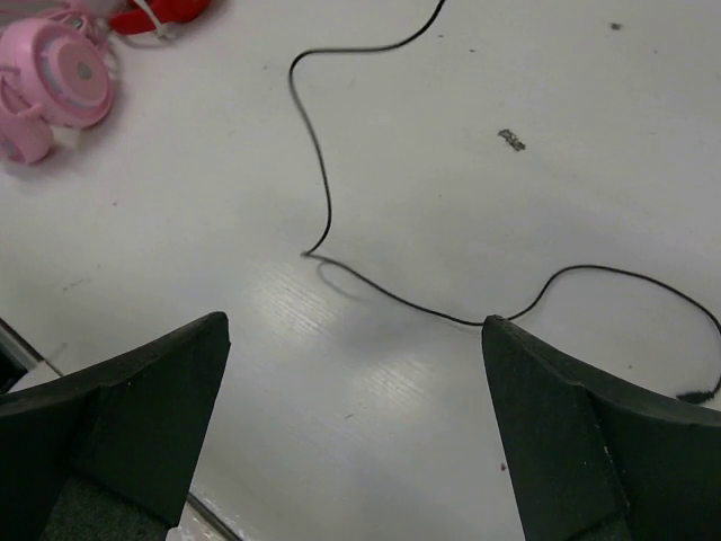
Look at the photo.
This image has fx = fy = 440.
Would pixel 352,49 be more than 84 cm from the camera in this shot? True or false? false
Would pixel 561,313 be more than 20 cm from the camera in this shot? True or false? true
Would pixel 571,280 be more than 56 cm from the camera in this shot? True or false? false
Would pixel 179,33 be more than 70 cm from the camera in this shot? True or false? false
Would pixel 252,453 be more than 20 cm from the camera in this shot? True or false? true
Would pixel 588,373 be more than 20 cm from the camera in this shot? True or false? false
